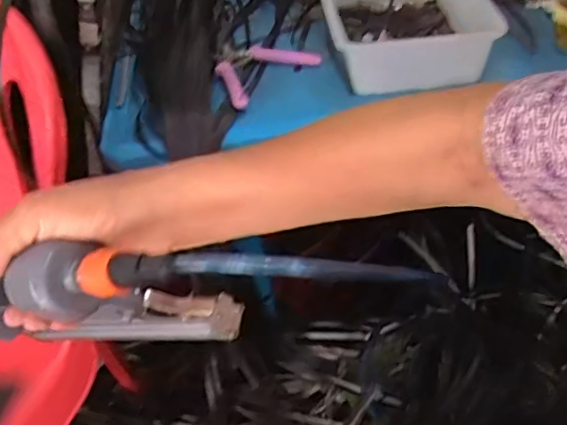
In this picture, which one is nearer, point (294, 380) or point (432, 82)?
point (432, 82)

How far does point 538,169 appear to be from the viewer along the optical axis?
29.4cm

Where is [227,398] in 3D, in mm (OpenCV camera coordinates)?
(-79, 280, 885)

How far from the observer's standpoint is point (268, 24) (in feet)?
2.787

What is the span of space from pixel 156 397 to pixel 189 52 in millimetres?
522

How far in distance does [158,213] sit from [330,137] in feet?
0.393

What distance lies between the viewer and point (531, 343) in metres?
0.916

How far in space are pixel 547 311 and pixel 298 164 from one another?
2.419ft

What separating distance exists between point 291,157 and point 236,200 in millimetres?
46

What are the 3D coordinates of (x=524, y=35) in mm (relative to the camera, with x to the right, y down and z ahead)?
(344, -253, 755)

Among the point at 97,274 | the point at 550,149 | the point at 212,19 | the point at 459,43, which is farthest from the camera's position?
the point at 212,19

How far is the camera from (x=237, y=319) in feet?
1.369

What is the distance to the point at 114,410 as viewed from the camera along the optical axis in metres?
0.926

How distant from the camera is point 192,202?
1.229 feet

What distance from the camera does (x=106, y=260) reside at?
1.138 feet

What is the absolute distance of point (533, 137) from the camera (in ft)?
0.950

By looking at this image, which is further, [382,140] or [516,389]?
[516,389]

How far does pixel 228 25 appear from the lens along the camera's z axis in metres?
0.837

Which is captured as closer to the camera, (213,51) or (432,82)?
(432,82)

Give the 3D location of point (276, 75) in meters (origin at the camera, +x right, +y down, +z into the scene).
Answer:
(-0.007, -0.181, 0.748)

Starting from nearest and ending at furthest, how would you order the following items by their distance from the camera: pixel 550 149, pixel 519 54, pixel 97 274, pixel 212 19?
pixel 550 149 → pixel 97 274 → pixel 519 54 → pixel 212 19

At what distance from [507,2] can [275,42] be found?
1.239ft

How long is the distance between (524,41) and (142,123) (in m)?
0.526
